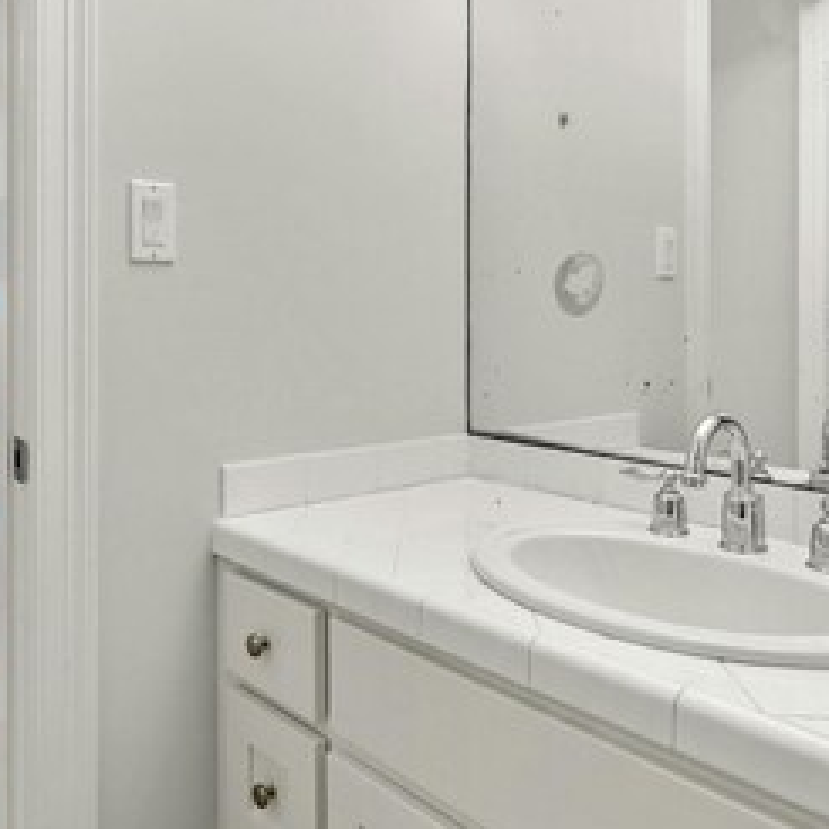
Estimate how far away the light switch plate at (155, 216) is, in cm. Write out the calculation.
Edge pixels: (152, 179), (151, 264)
True size: about 11.6 cm
Size in the image = sqrt((152 - 151)^2 + (264 - 179)^2) = 85 px
Focal length: about 940 px
Distance = focal length * true size / size in the image = 940 * 11.6 / 85 = 128.3 cm
